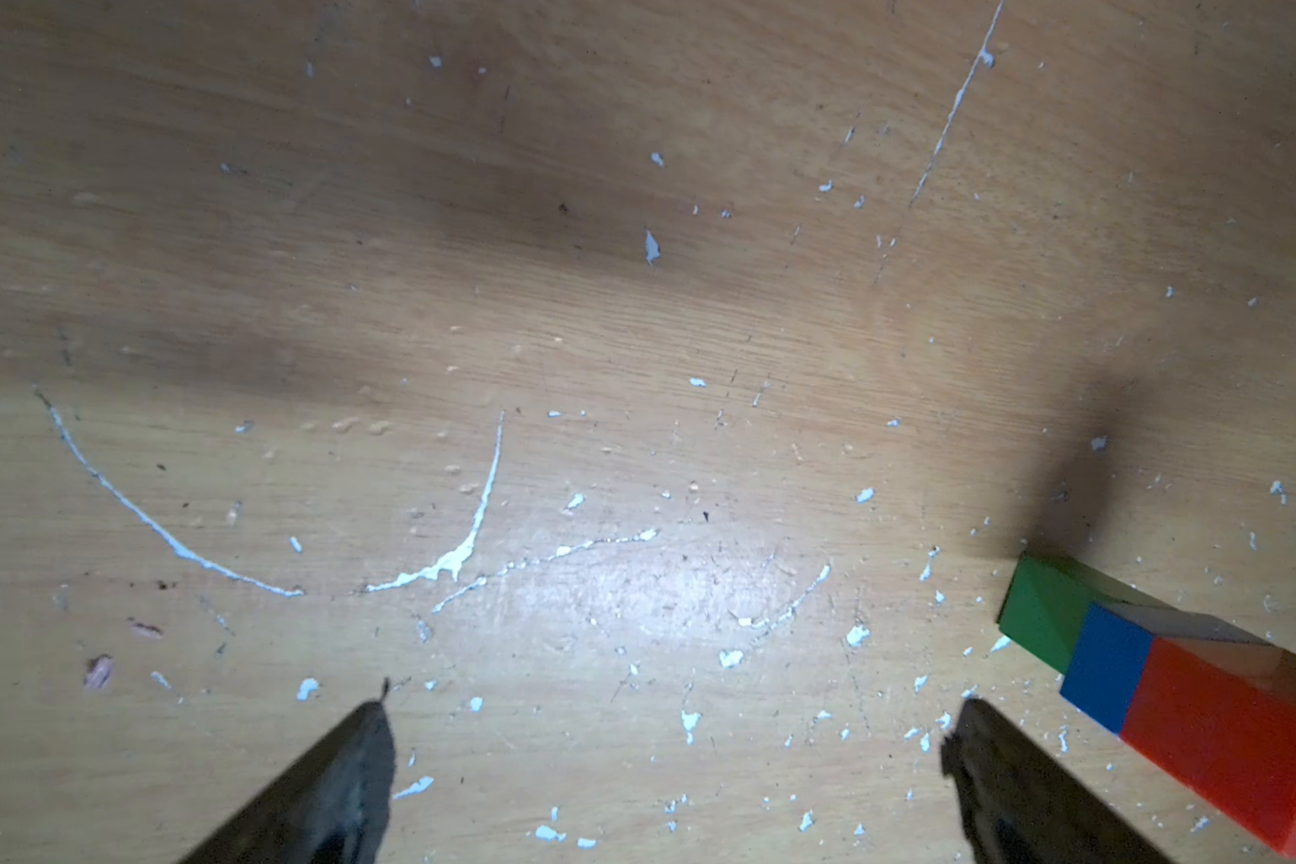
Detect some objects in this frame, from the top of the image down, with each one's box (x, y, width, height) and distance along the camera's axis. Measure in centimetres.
green toy block: [999, 552, 169, 122], 20.9 cm
blue toy block: [1061, 603, 207, 131], 17.6 cm

